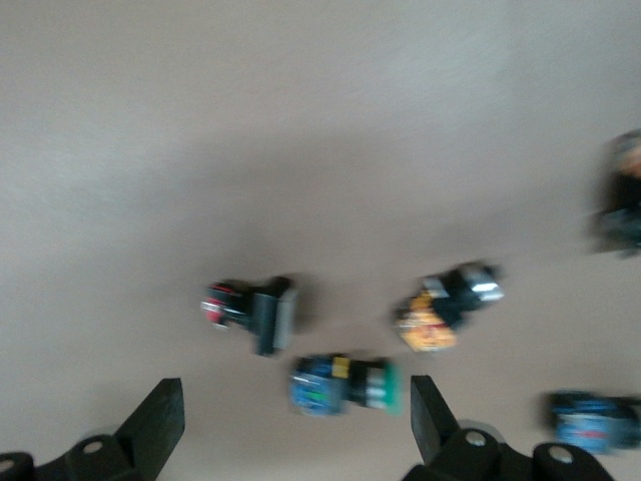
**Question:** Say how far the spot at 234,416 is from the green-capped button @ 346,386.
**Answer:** 113 millimeters

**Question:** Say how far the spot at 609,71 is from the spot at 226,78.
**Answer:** 236 millimeters

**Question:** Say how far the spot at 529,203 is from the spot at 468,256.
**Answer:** 53 millimeters

